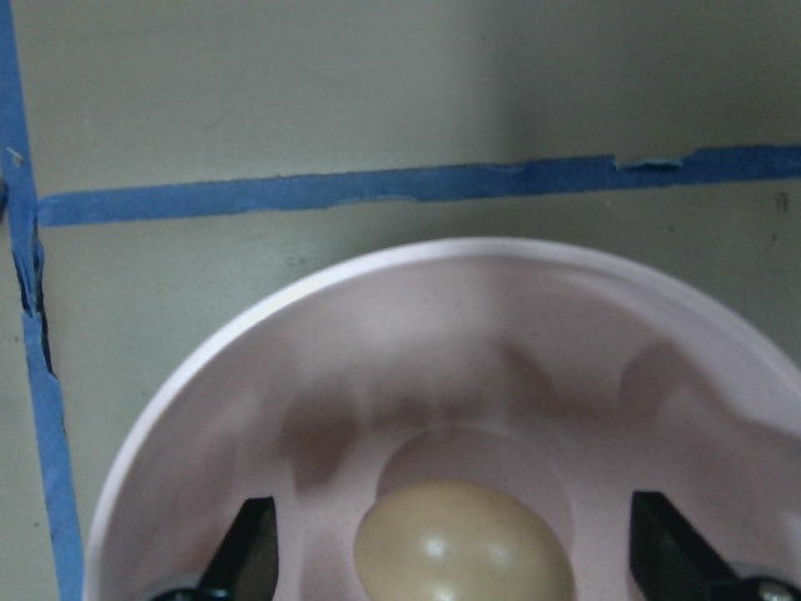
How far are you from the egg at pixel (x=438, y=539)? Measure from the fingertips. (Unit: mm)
17 mm

